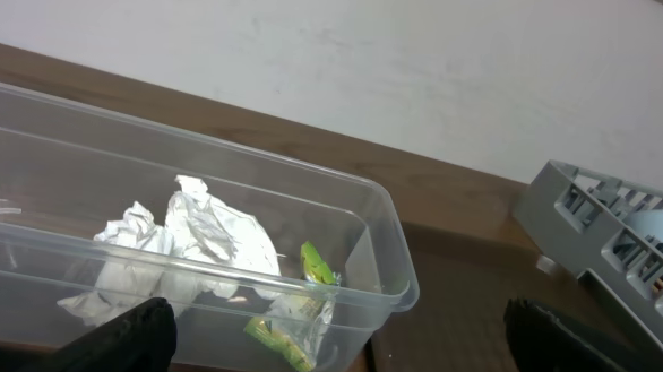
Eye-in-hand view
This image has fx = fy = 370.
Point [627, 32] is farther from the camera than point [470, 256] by 14 cm.
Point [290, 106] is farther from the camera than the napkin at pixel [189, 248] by 34 cm.
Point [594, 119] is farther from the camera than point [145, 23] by 14 cm.
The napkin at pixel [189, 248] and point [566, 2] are 63 cm apart.
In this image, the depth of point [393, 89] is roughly 59 cm.
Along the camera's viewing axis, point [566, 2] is 55 cm out.
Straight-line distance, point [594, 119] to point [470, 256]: 43 cm.
